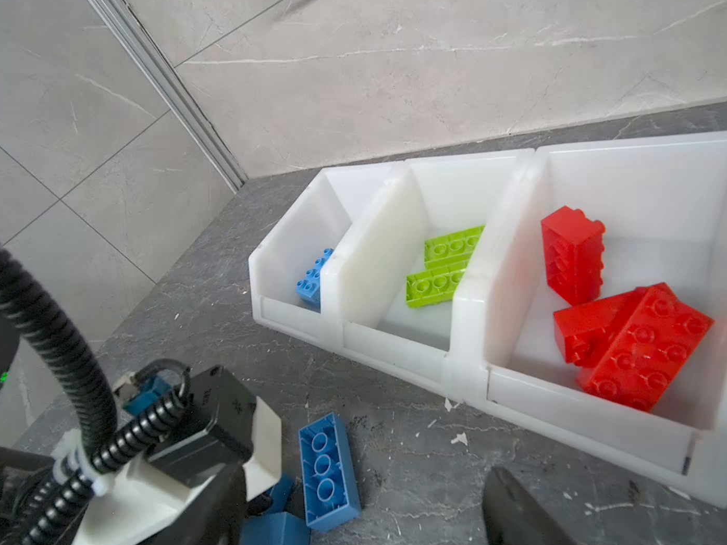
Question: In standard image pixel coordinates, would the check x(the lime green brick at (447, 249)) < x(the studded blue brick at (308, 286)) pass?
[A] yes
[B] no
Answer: B

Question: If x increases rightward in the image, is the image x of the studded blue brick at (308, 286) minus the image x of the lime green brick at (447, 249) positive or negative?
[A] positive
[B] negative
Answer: B

